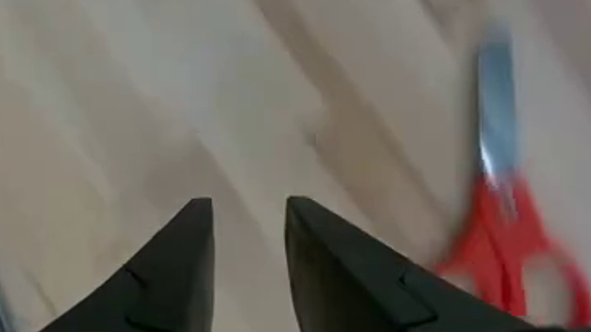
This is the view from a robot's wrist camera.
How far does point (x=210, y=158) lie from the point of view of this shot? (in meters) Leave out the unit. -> 0.196
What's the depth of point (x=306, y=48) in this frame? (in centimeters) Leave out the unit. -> 18.7
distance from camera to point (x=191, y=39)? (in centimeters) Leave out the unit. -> 18.6
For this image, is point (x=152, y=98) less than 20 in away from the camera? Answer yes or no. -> Yes.
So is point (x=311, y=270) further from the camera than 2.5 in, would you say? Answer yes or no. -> Yes.
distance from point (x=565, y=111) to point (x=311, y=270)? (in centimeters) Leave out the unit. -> 13.3
